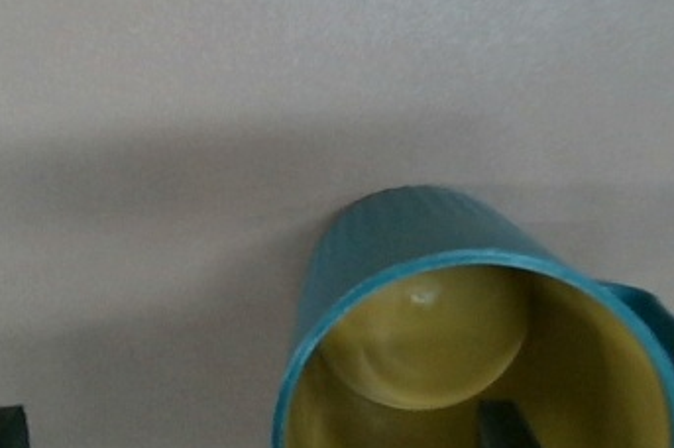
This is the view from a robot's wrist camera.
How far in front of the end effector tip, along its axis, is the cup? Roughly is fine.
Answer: Approximately 74 mm
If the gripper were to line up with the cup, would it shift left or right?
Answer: Right
